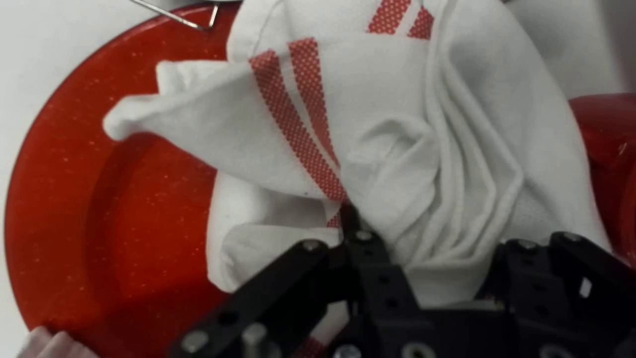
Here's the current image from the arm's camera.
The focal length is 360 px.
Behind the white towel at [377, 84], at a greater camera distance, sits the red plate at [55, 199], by 0.041 metres.
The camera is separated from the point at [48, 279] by 0.190 metres.
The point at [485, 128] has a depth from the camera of 0.132 metres.
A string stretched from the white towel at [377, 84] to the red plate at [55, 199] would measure 0.164 metres.
